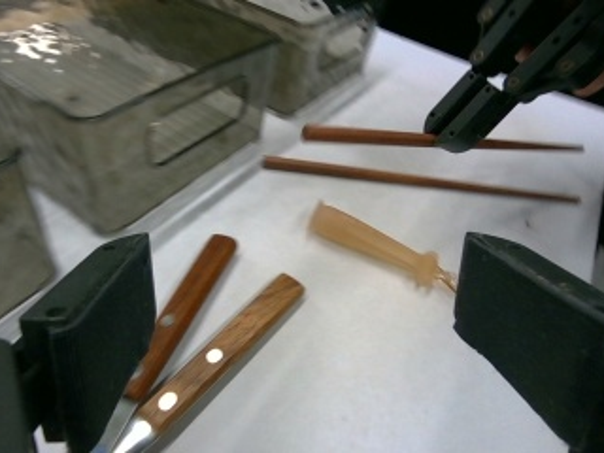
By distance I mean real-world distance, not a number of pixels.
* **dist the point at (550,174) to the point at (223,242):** 11 inches
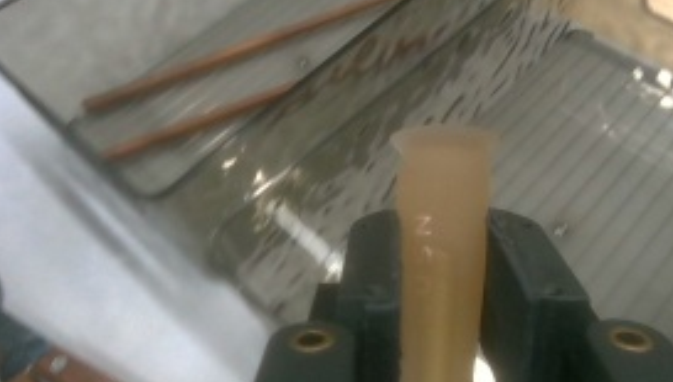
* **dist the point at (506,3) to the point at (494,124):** 3 inches
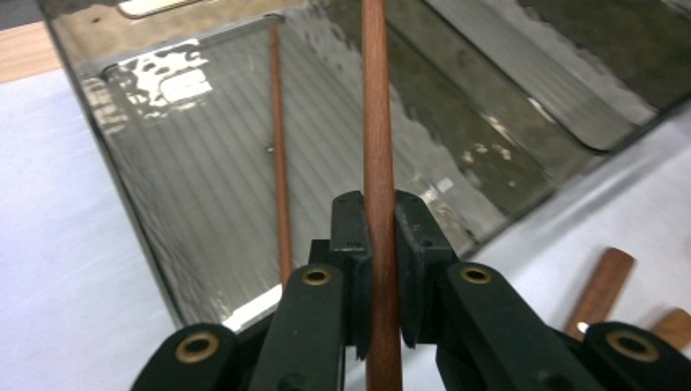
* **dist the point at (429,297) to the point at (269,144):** 7 inches
